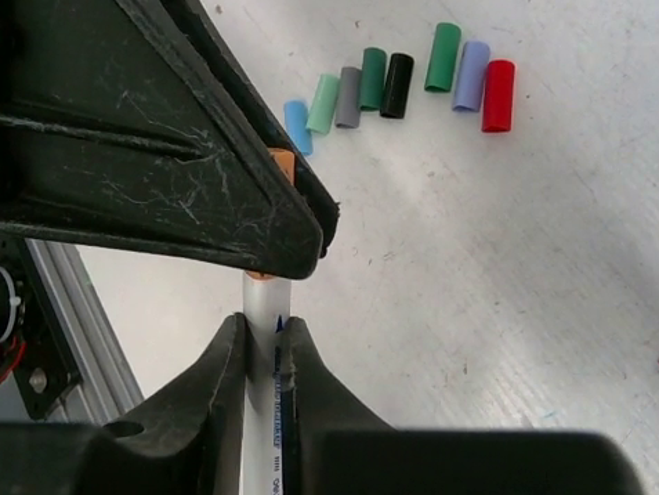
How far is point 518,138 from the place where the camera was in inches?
9.90

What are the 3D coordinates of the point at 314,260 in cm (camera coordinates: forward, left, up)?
(12.2, 0.4, -0.3)

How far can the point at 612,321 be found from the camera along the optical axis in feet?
0.747

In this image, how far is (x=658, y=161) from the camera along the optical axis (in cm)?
22.4

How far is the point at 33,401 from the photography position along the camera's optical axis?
0.419m

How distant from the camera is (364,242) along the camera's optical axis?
0.287 m

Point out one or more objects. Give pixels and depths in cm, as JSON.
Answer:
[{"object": "white pen", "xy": [260, 456], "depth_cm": 14.7}]

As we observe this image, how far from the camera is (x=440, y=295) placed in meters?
0.265

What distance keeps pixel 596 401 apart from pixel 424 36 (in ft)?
0.613

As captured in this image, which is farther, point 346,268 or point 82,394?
point 82,394

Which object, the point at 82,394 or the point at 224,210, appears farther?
the point at 82,394

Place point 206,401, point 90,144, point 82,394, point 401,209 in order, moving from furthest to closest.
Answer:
point 82,394 → point 401,209 → point 90,144 → point 206,401

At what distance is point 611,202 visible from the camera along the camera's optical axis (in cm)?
23.1

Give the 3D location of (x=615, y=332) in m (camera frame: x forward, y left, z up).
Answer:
(0.227, -0.116, -0.035)

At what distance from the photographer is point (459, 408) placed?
25.6 centimetres

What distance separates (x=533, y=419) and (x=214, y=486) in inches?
7.61

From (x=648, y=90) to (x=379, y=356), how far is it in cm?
16.5
